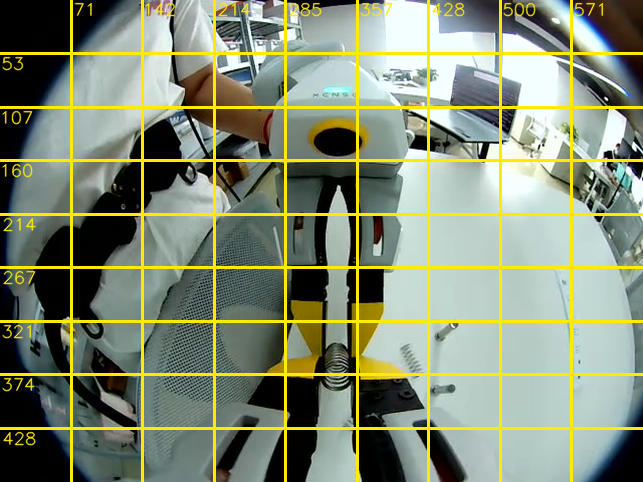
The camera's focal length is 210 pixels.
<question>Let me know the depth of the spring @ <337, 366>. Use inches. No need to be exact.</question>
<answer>Roughly 4 inches</answer>
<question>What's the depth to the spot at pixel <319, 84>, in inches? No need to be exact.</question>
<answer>Roughly 3 inches</answer>
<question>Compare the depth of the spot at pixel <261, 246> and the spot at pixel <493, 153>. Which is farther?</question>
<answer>The spot at pixel <493, 153></answer>
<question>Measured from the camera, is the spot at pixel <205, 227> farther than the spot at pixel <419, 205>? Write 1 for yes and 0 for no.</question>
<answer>0</answer>
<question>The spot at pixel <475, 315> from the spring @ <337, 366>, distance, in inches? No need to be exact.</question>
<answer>Roughly 12 inches</answer>
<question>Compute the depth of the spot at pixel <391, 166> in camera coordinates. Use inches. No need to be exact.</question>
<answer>Roughly 4 inches</answer>
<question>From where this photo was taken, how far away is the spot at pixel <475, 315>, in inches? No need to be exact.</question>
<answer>Roughly 11 inches</answer>
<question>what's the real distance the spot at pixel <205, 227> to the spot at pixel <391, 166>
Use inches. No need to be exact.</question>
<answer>Roughly 10 inches</answer>
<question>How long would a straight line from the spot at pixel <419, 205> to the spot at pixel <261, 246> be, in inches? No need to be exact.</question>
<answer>Roughly 14 inches</answer>
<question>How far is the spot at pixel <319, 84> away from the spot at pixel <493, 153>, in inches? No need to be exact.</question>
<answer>Roughly 132 inches</answer>
